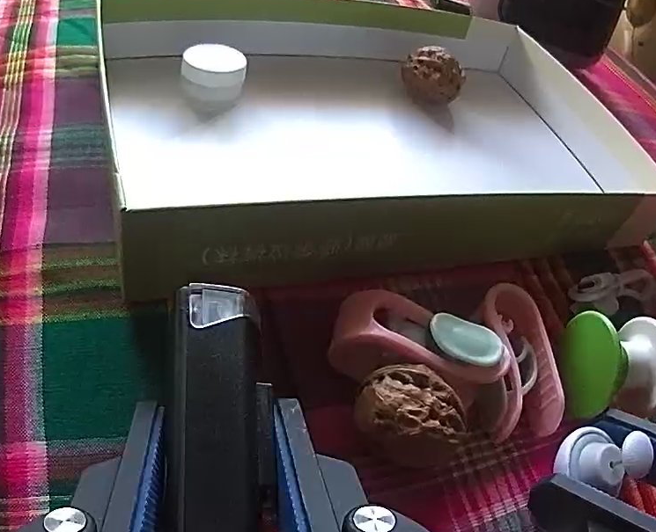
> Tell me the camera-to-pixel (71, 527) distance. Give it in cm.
6.9
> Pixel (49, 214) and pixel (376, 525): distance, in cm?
13.9
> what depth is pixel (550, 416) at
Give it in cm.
14.6
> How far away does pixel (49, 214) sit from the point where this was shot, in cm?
15.9
